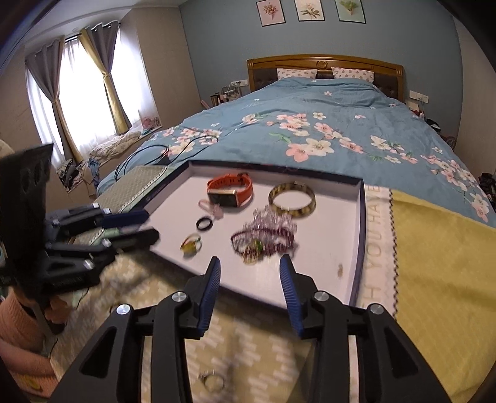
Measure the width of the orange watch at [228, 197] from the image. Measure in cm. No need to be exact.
Around 6 cm across.

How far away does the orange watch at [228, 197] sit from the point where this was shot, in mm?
Its depth is about 248 mm.

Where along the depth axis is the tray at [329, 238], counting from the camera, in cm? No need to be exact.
Roughly 20 cm.

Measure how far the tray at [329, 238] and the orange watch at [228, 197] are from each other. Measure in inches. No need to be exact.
That's roughly 5 in.

